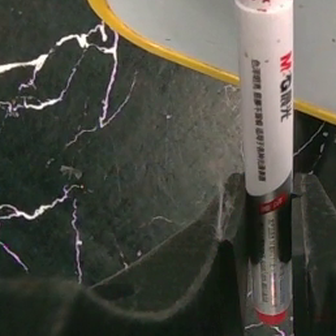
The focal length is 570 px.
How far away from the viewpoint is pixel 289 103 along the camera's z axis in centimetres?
10.5

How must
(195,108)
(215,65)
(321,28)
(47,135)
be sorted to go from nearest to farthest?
(321,28), (215,65), (195,108), (47,135)

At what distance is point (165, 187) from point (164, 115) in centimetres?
2.8

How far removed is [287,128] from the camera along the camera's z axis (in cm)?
10.9

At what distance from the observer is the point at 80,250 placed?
243mm

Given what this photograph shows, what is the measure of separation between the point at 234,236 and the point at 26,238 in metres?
0.164

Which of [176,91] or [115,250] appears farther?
[115,250]

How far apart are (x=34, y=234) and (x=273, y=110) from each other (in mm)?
163

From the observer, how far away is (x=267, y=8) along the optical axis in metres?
0.092

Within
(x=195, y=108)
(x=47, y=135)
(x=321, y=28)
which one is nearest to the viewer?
(x=321, y=28)

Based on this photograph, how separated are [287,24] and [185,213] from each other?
13.6 cm

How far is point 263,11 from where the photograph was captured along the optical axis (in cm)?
9.3

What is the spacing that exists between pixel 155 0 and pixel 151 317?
0.375 feet

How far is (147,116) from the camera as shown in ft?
0.709

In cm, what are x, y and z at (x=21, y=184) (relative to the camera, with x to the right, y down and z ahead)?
(-5.5, 0.6, 24.1)

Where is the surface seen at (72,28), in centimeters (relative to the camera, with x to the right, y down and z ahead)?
(-3.4, -5.1, 21.4)

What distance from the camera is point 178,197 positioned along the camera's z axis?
8.76 inches

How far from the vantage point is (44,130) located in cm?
23.1

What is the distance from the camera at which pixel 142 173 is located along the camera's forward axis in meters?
0.224

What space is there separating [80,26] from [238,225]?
131 millimetres

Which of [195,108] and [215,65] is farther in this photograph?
[195,108]

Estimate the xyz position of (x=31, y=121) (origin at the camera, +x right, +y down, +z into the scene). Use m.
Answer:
(-0.050, -0.018, 0.231)

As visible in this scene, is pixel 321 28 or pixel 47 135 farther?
pixel 47 135
